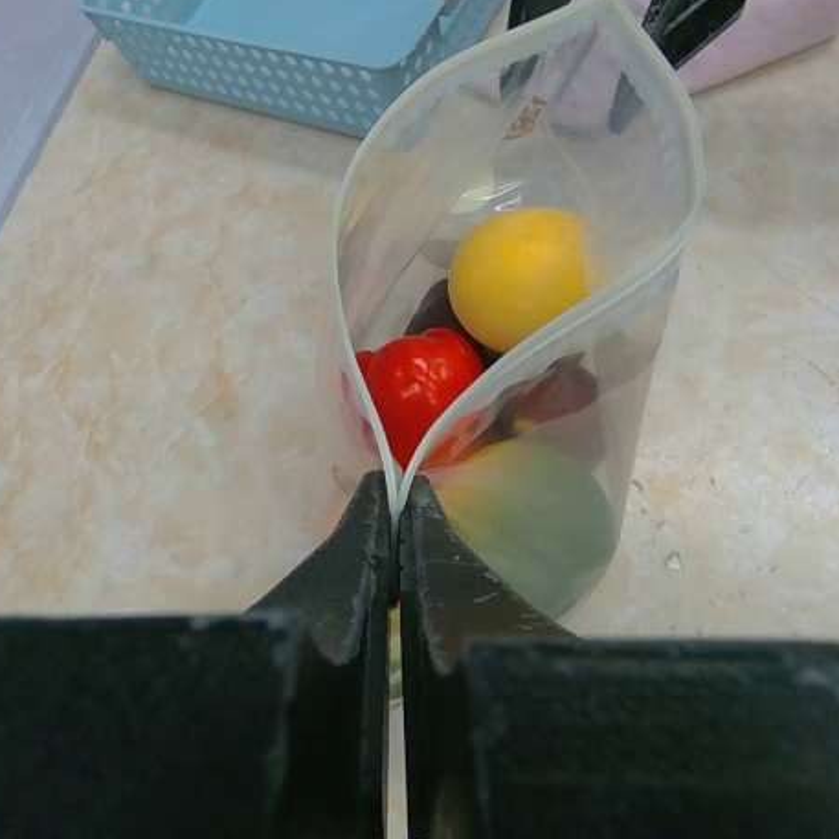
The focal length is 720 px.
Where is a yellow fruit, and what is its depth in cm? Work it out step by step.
Pixel: (518, 268)
Opposite edges: (455, 314), (582, 227)
Span in pixels = sqrt((582 - 455)^2 + (314 - 227)^2) = 154 px
Actual span: about 5.6 cm
Distance from the camera = focal length * actual span / span in pixels = 720 * 5.6 / 154 = 26.2 cm
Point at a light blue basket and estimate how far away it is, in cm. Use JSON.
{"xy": [221, 35], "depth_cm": 48.1}
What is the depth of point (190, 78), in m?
0.558
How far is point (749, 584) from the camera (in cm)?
34.8
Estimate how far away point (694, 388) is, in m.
0.394
